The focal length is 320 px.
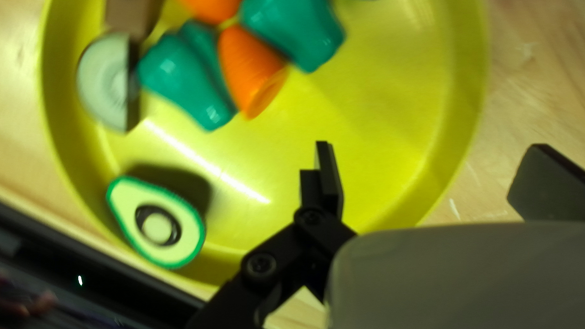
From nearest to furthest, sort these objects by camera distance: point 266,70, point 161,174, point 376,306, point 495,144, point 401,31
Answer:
1. point 376,306
2. point 266,70
3. point 401,31
4. point 161,174
5. point 495,144

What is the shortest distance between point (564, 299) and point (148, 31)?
0.180 meters

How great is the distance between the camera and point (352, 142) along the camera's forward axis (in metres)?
0.219

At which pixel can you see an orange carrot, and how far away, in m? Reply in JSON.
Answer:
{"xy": [247, 67], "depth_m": 0.166}

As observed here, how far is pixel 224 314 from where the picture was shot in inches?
3.25

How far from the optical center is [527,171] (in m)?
0.138

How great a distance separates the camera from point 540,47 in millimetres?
211

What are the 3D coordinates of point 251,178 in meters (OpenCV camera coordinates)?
(-0.026, 0.011, 0.222)

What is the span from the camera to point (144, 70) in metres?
0.167

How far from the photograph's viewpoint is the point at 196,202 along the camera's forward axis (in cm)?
22.4

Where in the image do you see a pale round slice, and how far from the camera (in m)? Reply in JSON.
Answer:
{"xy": [105, 83], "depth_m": 0.168}

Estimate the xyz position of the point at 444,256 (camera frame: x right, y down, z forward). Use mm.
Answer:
(34, 21, 70)

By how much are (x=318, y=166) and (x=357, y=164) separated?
0.109 meters

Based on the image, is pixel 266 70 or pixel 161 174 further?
pixel 161 174

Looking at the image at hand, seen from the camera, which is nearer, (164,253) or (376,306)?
(376,306)

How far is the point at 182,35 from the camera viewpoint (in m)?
0.165

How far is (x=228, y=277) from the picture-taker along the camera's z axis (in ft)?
0.770

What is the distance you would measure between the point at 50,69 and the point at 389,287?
0.619ft

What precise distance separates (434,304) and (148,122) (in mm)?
186
